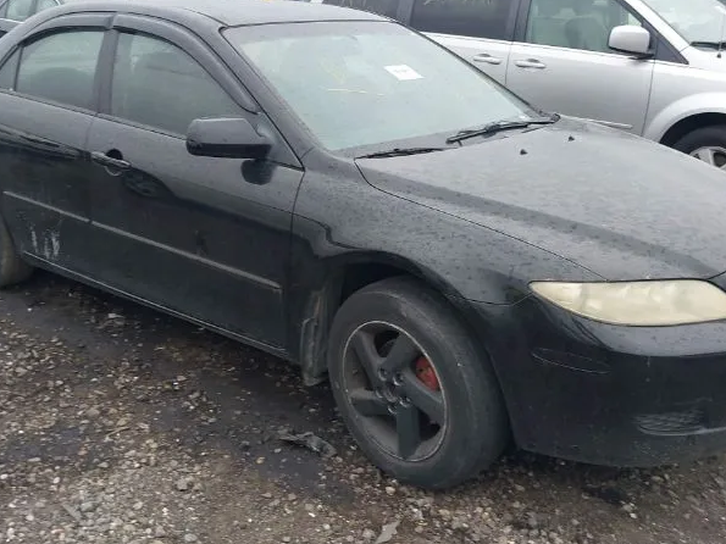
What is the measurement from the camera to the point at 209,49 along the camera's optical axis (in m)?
3.50

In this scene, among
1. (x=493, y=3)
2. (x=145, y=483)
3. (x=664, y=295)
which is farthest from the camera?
(x=493, y=3)

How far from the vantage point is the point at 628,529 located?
285 centimetres

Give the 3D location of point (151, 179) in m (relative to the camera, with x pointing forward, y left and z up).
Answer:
(3.55, 0.86, 0.38)

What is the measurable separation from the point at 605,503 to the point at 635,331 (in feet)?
2.47

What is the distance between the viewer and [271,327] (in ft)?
10.9

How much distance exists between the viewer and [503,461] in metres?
3.19

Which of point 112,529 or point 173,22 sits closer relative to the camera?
point 112,529

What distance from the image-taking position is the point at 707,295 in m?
2.63

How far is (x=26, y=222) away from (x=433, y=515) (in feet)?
8.37

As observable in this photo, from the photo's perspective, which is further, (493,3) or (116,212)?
(493,3)

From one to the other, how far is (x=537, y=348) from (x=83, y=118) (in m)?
2.37

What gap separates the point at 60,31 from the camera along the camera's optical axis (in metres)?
4.19

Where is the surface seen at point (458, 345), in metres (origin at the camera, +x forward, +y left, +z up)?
(2.75, -0.30, -0.23)

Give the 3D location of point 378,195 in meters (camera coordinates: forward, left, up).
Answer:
(2.99, -0.05, 0.26)

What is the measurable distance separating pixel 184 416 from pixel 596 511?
1615mm

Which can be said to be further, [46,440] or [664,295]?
[46,440]

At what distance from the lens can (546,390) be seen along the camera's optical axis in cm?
264

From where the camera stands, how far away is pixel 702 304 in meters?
2.62

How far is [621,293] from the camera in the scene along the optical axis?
2.58 metres

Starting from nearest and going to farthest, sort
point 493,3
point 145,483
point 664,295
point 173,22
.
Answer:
point 664,295, point 145,483, point 173,22, point 493,3

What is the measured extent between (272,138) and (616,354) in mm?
1474

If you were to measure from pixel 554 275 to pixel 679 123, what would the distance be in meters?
3.88
